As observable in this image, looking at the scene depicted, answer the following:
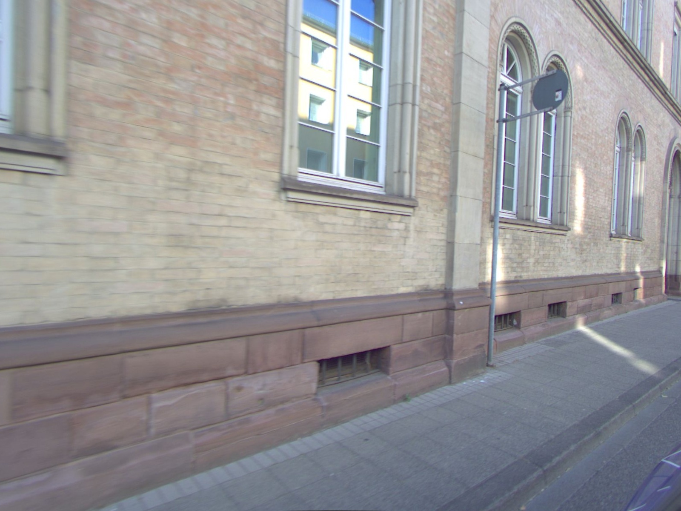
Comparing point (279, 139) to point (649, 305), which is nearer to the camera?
point (279, 139)

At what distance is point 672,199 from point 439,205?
15044 millimetres

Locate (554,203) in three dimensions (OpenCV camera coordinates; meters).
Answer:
(3.85, -0.90, 7.63)

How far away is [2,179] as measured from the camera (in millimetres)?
1958

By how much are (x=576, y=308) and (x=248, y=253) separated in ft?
23.2

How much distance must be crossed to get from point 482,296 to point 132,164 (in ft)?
12.2

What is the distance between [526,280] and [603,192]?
3.85m

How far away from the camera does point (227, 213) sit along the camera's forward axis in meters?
2.76

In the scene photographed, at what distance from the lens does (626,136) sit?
10.2 metres

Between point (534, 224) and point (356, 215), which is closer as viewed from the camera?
point (356, 215)

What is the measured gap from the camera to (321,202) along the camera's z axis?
329 centimetres

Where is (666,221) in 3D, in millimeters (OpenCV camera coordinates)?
(9822, -995, 12823)

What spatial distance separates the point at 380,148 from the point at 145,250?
96.7 inches

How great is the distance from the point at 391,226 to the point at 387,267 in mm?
367

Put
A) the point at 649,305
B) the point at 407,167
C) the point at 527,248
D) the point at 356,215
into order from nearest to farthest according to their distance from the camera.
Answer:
the point at 356,215 → the point at 407,167 → the point at 527,248 → the point at 649,305

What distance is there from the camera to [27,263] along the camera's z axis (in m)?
2.04

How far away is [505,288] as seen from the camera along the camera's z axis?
5863 mm

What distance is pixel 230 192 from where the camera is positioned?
2778mm

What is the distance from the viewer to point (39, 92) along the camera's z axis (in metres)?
2.04

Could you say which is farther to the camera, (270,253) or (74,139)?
(270,253)

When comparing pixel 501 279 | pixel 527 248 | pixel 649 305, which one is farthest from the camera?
pixel 649 305

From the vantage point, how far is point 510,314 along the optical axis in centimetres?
642

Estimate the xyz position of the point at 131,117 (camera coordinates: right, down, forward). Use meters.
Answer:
(-1.17, -0.74, 2.33)
